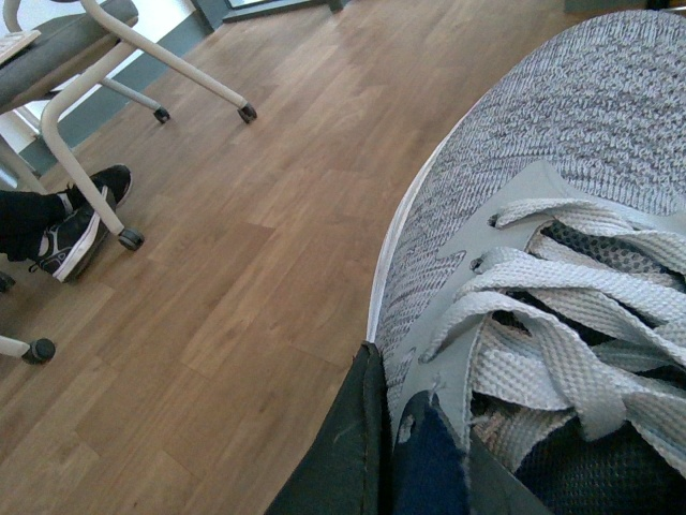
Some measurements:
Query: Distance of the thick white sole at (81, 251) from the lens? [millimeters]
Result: 1061 millimeters
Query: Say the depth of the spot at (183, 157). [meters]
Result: 1.432 meters
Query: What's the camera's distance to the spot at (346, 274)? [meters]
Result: 0.802 meters
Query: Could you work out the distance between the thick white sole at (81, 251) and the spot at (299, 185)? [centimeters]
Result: 57.0 centimeters
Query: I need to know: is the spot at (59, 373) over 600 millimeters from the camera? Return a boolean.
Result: true
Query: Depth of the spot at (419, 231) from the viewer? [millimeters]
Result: 121 millimeters
